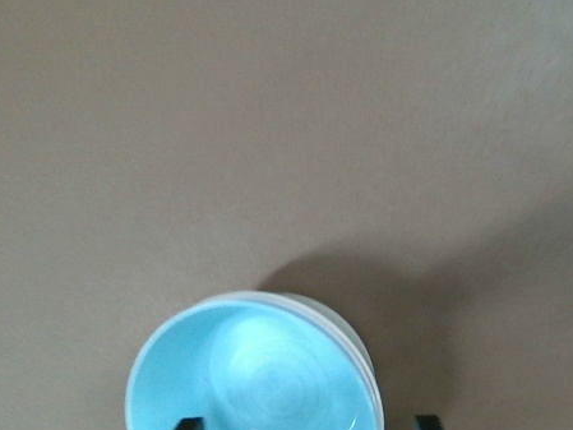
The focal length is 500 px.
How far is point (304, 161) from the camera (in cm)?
24.8
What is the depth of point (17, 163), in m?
0.281
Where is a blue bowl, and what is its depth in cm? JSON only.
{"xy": [276, 371], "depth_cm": 24.5}
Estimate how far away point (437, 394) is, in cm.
25.3
